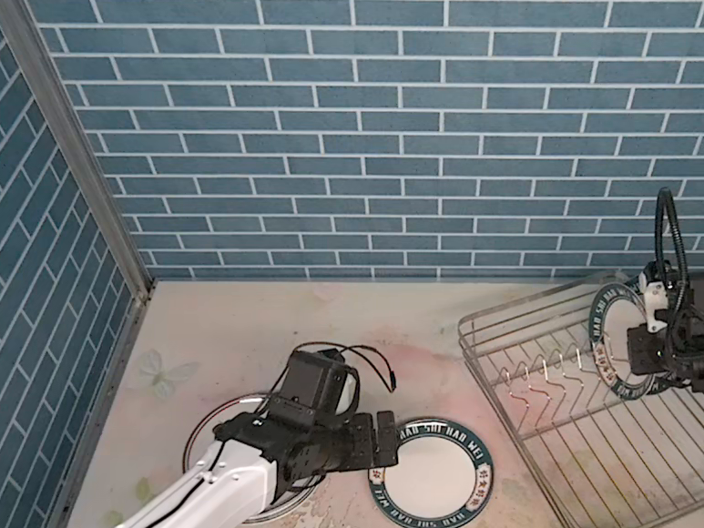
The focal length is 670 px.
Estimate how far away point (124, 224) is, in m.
1.16
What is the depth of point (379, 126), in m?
1.02
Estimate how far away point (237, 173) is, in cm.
109.3
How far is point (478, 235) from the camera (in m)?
1.19
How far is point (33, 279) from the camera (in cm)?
94.6
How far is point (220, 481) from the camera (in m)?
0.55
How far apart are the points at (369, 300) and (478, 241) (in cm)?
22.6
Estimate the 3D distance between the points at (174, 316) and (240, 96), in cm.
41.8
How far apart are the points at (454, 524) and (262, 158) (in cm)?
63.9
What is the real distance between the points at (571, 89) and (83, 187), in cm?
78.1
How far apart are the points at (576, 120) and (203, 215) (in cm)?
64.2
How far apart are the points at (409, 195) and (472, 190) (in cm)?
10.6
